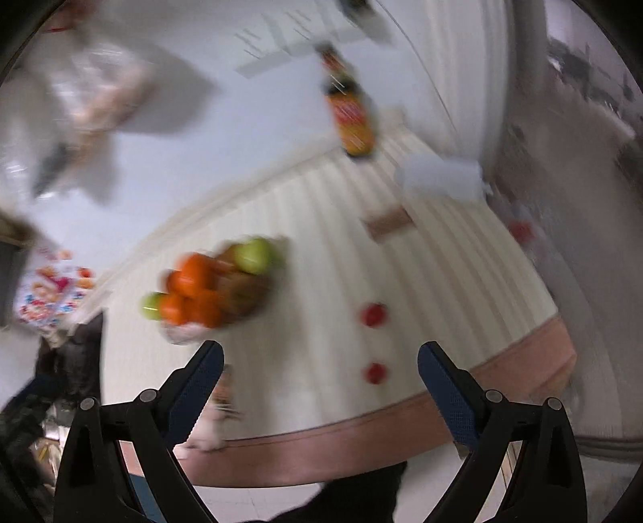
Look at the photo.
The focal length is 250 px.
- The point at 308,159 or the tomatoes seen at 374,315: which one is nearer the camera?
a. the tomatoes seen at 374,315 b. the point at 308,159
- a. the tomatoes seen at 374,315
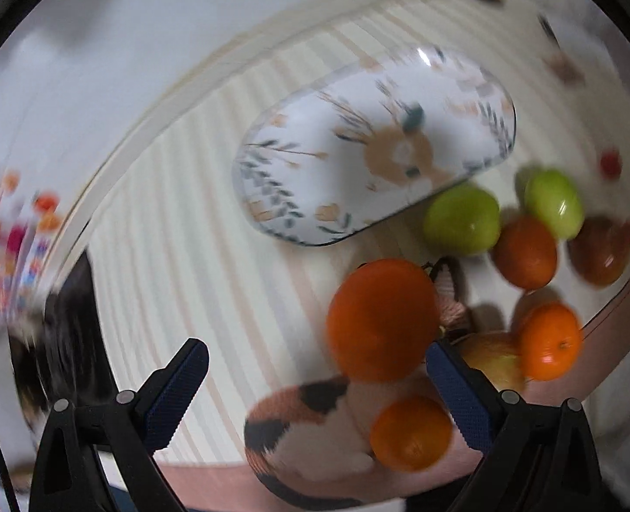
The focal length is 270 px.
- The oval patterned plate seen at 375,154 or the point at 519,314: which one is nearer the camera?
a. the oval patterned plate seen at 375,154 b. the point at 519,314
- b. the point at 519,314
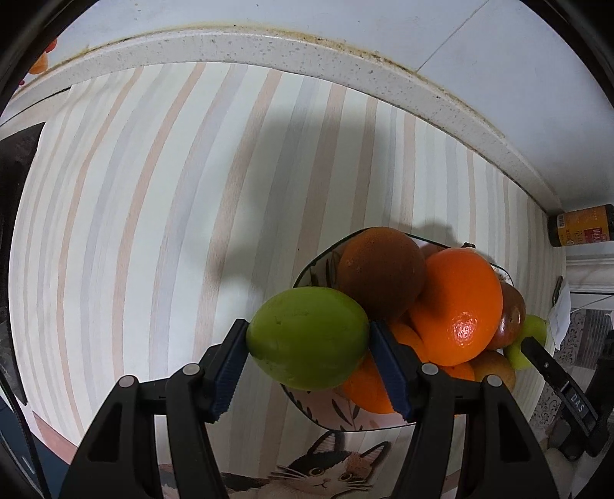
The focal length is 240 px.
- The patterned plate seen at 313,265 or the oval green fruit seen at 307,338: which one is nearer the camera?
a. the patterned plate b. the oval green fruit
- b. the oval green fruit
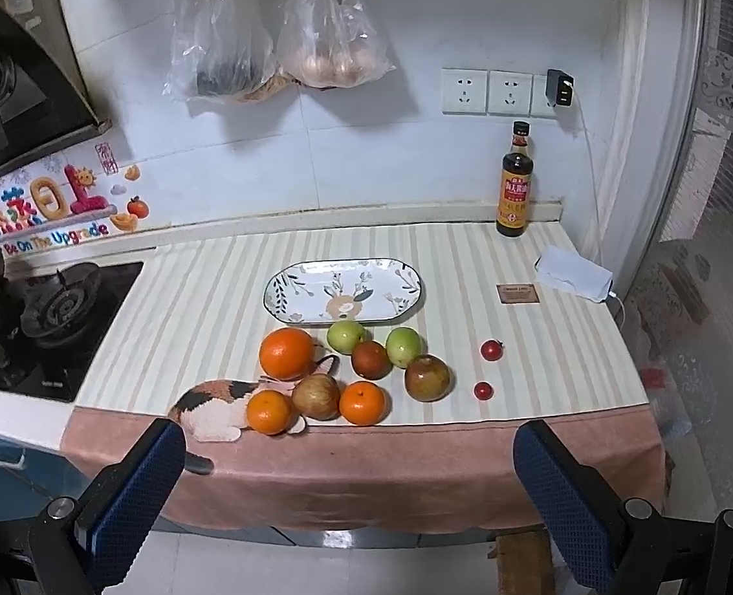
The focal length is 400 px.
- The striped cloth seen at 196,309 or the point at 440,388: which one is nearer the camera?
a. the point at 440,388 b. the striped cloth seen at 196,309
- a. the point at 440,388
